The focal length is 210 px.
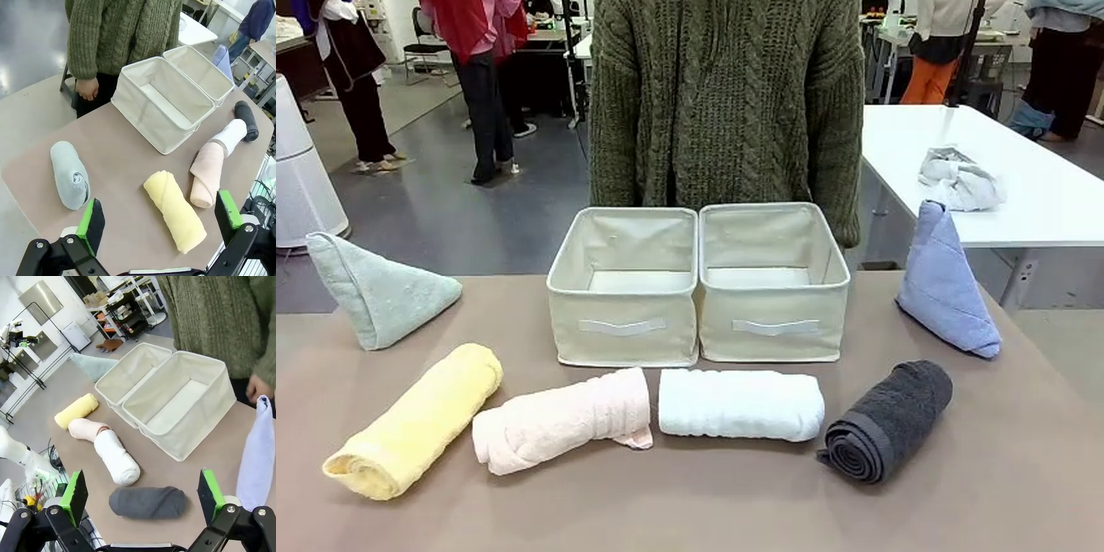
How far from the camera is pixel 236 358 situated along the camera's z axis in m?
0.58

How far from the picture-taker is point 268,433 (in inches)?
14.20

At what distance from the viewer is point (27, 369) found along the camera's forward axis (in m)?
3.91

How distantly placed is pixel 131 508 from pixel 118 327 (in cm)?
319.1

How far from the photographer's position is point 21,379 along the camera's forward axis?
3892mm

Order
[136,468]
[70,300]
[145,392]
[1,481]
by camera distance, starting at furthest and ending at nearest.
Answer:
[70,300] > [1,481] > [145,392] > [136,468]

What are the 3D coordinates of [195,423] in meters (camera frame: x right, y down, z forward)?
(0.151, 0.025, 0.539)

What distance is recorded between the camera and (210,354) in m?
0.61

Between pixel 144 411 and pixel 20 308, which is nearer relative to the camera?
pixel 144 411

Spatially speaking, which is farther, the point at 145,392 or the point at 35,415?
the point at 35,415

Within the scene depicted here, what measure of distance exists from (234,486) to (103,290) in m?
3.48

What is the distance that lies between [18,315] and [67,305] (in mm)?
1032

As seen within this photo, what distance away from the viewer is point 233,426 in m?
0.57

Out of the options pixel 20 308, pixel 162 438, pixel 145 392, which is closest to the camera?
pixel 162 438

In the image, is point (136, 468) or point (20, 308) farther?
point (20, 308)

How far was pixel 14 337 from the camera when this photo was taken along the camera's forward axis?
0.90 meters

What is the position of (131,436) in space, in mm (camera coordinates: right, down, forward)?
(-24, 82, 749)

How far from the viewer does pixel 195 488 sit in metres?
0.52

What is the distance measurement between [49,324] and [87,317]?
833 millimetres

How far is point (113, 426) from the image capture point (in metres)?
0.83

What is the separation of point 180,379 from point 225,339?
234mm

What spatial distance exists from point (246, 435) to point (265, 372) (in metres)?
0.18

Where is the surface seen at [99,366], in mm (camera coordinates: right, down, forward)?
(-204, -247, 1069)
